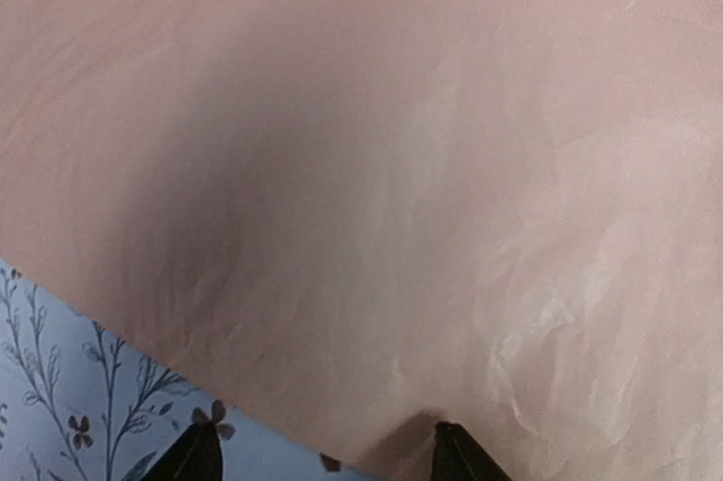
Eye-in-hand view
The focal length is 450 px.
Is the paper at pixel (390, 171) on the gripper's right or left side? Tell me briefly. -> Hmm, right.
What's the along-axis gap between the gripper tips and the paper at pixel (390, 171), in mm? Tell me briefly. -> 41 millimeters more.
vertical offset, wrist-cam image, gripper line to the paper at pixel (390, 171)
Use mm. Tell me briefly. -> Estimate: 51 millimeters up.
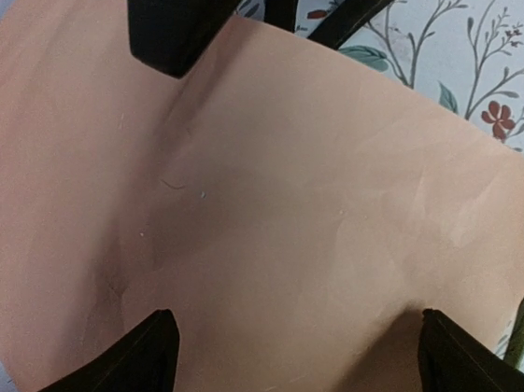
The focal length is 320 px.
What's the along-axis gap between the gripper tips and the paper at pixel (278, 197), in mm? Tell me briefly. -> 39 millimeters more.
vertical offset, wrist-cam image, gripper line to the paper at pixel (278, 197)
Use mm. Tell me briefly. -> Estimate: 27 millimeters up.
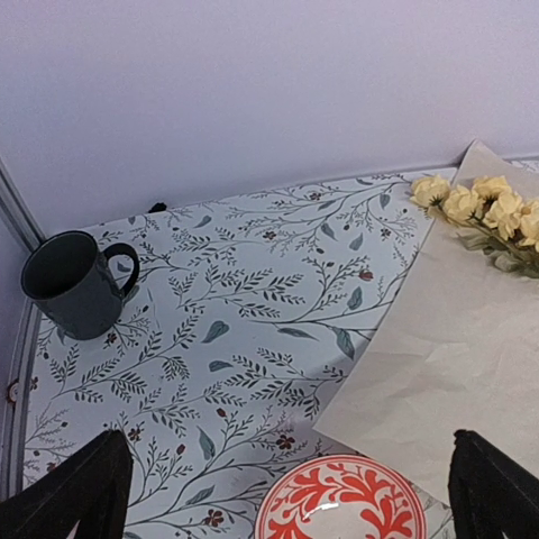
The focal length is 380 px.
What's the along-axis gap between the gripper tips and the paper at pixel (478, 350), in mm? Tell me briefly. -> 212 millimeters more.
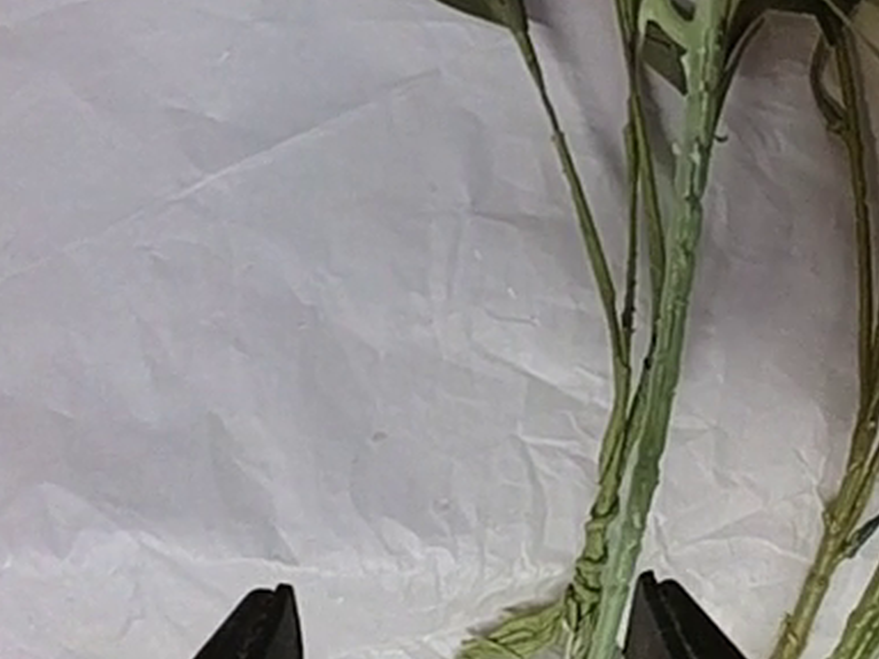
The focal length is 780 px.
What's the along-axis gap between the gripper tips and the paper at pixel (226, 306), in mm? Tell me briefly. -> 108 millimeters more.
